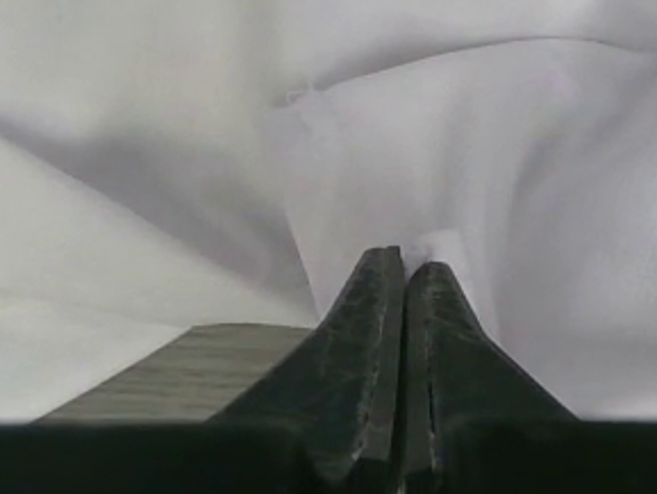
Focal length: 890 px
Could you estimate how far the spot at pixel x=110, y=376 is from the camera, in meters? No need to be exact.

Around 0.24 m.

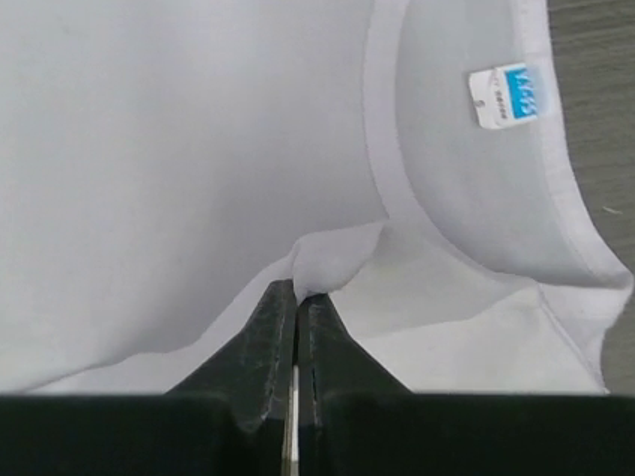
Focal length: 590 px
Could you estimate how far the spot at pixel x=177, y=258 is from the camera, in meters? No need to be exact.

Around 0.25 m.

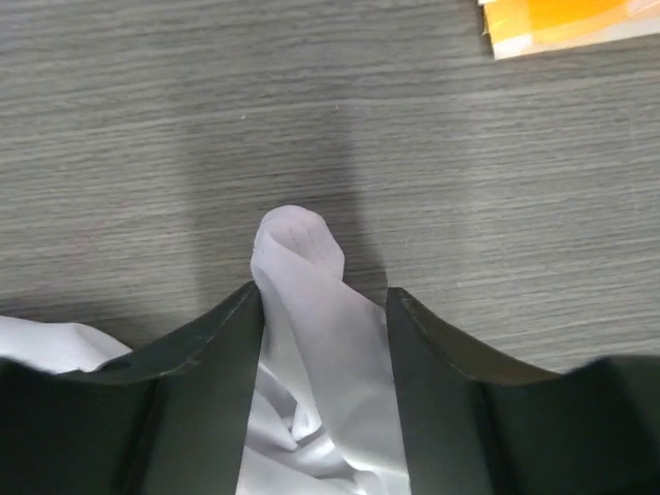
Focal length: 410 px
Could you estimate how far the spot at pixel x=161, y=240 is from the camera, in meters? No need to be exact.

Around 0.15 m.

